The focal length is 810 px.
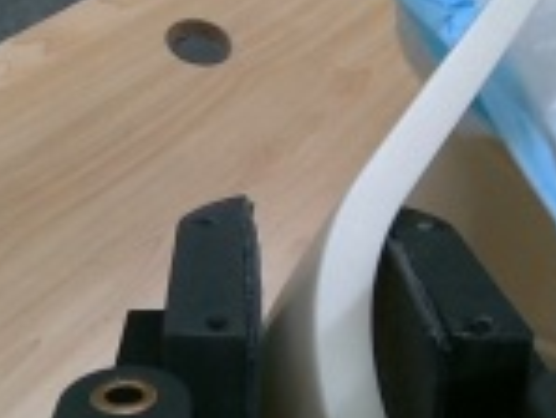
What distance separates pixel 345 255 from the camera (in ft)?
0.295

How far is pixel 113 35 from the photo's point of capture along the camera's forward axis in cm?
57.8

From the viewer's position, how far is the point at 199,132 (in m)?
0.542

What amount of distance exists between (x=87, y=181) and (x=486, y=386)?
0.442 meters

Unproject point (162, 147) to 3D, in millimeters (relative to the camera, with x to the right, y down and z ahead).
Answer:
(-76, -40, 527)

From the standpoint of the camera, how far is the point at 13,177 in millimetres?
484

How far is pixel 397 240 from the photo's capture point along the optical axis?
0.094 meters

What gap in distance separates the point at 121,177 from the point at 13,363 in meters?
0.140

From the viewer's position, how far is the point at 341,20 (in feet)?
2.132

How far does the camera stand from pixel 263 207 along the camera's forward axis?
0.517m

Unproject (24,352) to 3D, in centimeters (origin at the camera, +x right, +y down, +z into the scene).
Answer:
(-13.5, 7.6, 41.9)

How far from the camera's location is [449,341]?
7.6 centimetres

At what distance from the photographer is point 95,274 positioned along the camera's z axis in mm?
458

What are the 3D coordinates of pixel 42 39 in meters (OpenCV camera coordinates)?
(-0.165, -0.119, 0.560)
